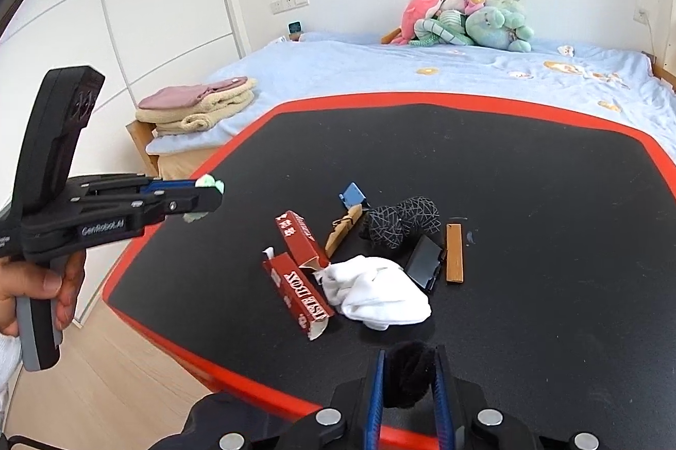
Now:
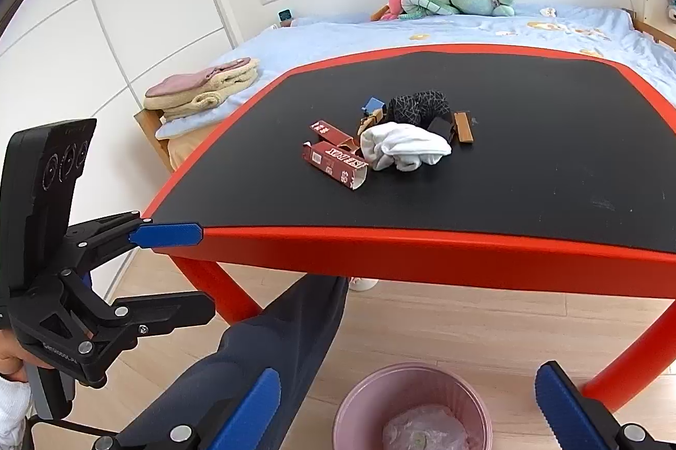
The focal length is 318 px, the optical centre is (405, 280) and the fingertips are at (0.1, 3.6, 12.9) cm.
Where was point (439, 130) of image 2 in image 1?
[422, 264]
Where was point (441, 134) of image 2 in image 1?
[421, 280]
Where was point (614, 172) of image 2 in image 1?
[623, 336]
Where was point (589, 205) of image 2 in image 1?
[586, 399]
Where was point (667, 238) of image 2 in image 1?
[665, 433]
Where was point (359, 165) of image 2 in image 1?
[318, 313]
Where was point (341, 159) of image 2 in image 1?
[300, 296]
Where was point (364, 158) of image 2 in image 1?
[325, 299]
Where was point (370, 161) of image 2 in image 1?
[332, 305]
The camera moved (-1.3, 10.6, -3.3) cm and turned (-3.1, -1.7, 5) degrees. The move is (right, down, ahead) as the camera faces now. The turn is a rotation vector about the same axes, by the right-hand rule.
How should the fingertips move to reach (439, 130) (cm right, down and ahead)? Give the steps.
In image 1: (422, 264)
Lens distortion: too large to triangulate
Estimated depth ~ 26.0 cm
Right of the camera ~ 3.0 cm
Down from the camera ~ -13.4 cm
From the fingertips = (right, down, depth) - fingertips = (3.0, -13.4, 26.0) - (0.1, 3.6, 12.9) = (2.9, -17.0, 13.1) cm
Would the fingertips close on that exact spot? no
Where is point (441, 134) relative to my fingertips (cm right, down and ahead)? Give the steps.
In image 1: (421, 280)
Lens distortion: too large to triangulate
Estimated depth ~ 26.0 cm
Right of the camera ~ 3.2 cm
Down from the camera ~ -13.0 cm
From the fingertips = (right, down, depth) - fingertips = (3.2, -13.0, 26.0) - (0.1, 3.6, 12.9) = (3.1, -16.6, 13.1) cm
Would the fingertips close on that exact spot? no
